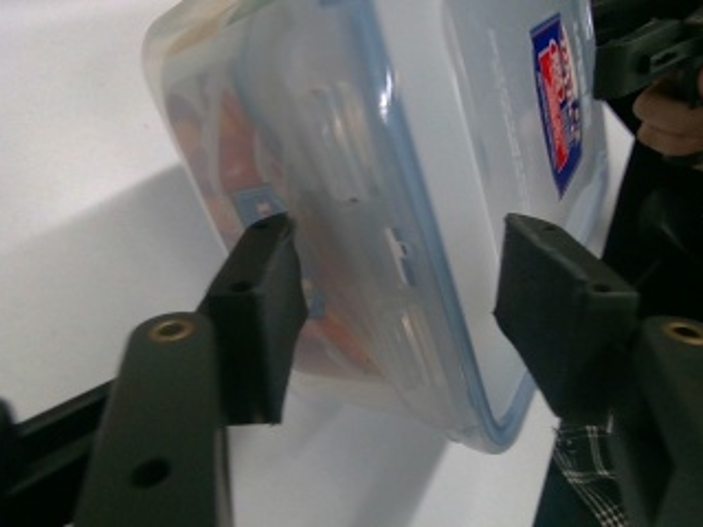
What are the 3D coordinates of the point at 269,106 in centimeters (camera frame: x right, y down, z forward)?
(-1.7, -3.2, 9.9)

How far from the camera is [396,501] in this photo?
0.15 metres

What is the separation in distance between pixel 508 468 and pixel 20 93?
21.4 centimetres

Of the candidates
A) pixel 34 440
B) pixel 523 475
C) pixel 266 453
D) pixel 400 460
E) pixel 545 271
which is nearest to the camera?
pixel 34 440

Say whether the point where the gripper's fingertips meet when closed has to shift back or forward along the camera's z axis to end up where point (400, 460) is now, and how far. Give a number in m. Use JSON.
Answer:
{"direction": "forward", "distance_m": 0.051}

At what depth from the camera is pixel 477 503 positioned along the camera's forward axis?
174 millimetres

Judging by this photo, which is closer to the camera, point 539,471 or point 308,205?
point 308,205

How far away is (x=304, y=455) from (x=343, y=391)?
0.072ft

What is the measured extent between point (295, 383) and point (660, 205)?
0.40m

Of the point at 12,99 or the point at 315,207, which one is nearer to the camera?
the point at 315,207

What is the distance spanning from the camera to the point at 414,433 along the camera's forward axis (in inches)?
6.71

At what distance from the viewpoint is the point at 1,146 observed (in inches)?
5.20

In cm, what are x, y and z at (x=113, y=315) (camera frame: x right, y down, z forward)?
(-6.4, 1.4, 13.0)

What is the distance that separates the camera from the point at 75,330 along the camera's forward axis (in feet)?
0.40

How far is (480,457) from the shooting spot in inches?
7.25

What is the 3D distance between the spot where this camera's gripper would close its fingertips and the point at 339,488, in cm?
7.7

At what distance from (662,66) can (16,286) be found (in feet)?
0.81

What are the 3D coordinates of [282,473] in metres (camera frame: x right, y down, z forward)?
(-0.020, 0.060, 0.137)

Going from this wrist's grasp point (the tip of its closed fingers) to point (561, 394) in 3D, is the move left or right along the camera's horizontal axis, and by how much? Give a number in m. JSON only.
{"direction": "right", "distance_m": 0.023}

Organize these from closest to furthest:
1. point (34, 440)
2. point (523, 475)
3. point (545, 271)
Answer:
point (34, 440)
point (545, 271)
point (523, 475)

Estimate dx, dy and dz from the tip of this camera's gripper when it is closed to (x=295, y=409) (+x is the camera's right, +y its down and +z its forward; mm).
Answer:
(-31, 43, 37)

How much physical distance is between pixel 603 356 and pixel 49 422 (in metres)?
0.08

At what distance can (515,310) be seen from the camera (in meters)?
0.10

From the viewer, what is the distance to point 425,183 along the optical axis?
3.62 inches

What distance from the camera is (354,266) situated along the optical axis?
0.11 meters

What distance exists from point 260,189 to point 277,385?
0.05 meters

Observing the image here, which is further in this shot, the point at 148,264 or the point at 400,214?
the point at 148,264
